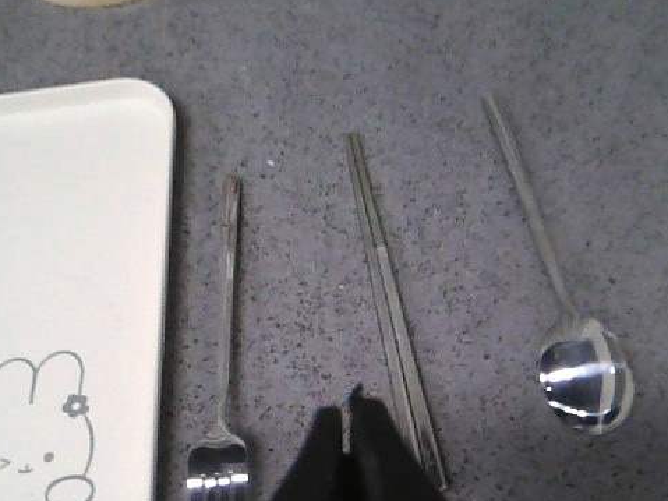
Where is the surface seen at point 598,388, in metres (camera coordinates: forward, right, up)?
(0.281, 0.108, -0.057)

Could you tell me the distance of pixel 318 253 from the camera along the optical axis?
0.33m

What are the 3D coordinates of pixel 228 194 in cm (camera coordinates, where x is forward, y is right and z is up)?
(35.3, -5.4, 2.9)

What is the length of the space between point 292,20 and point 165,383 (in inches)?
8.99

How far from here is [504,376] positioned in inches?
11.44

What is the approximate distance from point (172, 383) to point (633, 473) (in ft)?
0.64

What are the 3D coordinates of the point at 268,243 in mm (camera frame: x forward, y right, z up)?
(338, -32, 3)

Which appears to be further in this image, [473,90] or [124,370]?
[473,90]

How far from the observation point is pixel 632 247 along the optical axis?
1.028 ft

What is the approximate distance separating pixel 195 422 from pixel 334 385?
6.2 centimetres

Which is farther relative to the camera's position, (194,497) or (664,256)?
(664,256)

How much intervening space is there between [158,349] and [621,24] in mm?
298

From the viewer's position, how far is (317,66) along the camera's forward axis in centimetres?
39.2

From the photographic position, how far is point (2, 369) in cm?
32.0

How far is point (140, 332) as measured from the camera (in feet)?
1.05

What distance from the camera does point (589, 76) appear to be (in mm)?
365

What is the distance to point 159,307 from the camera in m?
0.31

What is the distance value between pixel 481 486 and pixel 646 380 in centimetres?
8.2

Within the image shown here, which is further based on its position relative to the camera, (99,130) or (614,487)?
(99,130)

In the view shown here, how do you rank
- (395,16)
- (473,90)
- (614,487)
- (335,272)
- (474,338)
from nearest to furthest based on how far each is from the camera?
(614,487)
(474,338)
(335,272)
(473,90)
(395,16)

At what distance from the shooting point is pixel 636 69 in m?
0.36

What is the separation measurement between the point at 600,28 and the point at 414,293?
0.19 m

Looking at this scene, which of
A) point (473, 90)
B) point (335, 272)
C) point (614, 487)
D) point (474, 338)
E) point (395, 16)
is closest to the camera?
point (614, 487)
